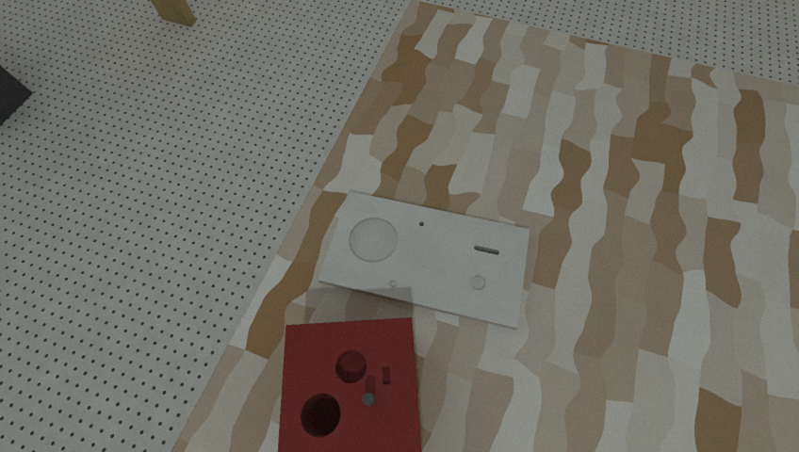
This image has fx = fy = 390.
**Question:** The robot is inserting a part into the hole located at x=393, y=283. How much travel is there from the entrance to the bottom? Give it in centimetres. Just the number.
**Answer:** 0.3

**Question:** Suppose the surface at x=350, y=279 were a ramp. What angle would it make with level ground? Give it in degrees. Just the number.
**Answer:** 0

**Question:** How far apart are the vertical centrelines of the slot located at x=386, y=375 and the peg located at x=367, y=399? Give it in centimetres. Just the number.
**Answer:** 2.1

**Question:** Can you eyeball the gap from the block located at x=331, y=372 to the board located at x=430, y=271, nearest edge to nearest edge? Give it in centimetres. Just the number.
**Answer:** 2.7

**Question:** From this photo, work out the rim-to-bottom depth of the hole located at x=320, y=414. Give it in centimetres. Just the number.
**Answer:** 4.3

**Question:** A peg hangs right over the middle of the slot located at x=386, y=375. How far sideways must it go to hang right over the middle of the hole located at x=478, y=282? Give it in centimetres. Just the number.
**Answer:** 12.8

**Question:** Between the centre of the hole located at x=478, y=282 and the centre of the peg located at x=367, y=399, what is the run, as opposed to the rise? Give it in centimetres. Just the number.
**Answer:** 14.9

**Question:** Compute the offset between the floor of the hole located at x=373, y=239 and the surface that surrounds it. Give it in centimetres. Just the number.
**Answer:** 0.4

